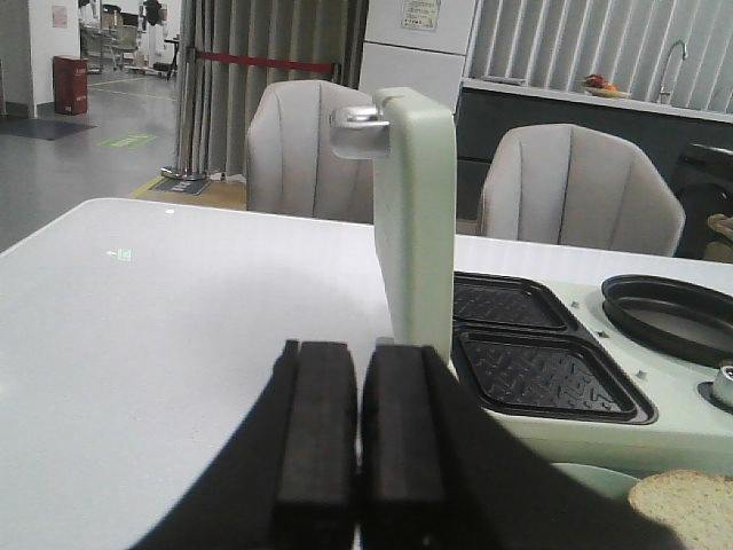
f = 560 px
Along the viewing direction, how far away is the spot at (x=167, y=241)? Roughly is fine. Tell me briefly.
Roughly 73 cm from the viewpoint.
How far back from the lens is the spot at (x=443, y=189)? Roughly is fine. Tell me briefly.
Close to 31 cm.
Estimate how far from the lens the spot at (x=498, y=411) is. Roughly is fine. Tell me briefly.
Around 37 cm.
